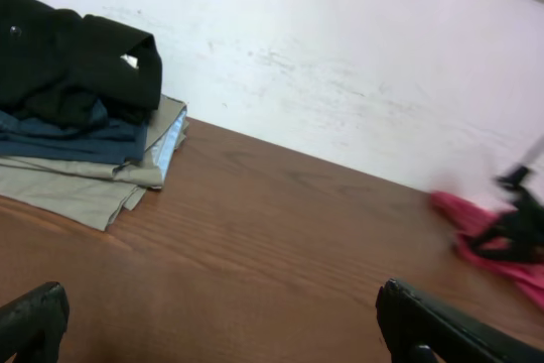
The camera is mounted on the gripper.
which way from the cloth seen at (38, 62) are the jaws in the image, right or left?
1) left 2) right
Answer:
2)
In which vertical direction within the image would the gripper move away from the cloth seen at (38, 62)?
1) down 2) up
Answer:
1)
